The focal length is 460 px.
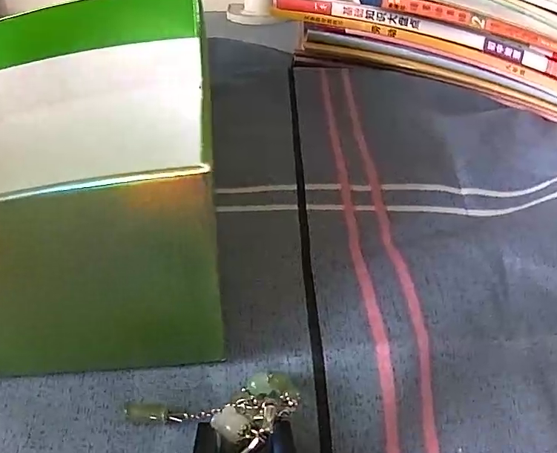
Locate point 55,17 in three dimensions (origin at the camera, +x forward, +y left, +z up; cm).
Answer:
(23.5, 12.9, 13.5)

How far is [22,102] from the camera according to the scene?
264mm

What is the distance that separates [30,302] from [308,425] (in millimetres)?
88

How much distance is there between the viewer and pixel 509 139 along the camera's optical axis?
0.825 ft

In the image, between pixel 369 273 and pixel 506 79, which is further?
pixel 506 79

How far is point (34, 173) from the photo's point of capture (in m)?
0.222

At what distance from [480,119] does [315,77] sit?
4.27 inches

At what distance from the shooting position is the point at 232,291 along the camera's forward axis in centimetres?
16.6

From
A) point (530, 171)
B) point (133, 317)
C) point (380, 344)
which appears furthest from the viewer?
point (530, 171)

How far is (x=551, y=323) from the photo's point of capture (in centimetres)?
16.0

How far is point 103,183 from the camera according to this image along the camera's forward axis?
0.090m

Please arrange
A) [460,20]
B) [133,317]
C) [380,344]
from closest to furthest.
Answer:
[133,317], [380,344], [460,20]

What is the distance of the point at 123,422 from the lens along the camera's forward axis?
125mm

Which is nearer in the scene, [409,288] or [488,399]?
[488,399]

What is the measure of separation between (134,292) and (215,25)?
391mm

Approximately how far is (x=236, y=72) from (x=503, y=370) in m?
0.254

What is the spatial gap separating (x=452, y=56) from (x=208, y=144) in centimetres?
27.2

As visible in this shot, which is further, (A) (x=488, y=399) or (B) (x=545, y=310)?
(B) (x=545, y=310)

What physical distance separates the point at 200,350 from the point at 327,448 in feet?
0.161

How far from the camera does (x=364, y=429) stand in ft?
0.411

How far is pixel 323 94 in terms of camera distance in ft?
0.920

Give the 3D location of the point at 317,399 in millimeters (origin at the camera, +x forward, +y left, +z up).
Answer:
(133, -13, -52)

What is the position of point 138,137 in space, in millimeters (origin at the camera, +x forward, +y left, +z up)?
(246, 77, 52)
